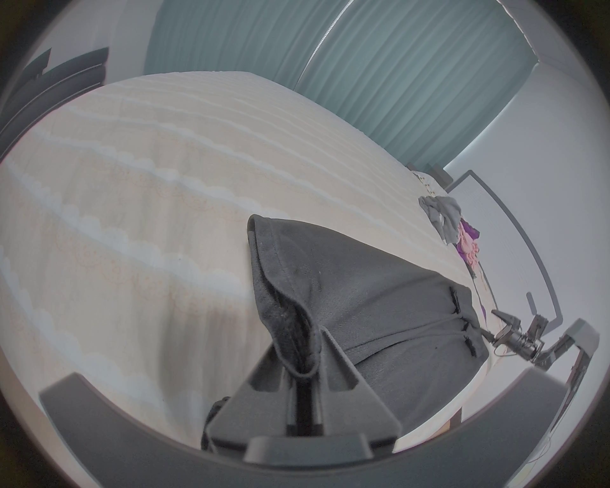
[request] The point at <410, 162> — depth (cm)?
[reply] About 145.5cm.
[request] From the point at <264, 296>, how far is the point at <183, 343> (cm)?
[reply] About 5.5cm.
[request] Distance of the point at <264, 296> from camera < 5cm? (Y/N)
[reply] N.
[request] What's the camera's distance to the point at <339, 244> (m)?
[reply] About 0.160m.
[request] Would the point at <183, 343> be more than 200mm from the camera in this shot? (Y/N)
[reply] N.
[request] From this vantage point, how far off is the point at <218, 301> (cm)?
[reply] About 8.9cm.
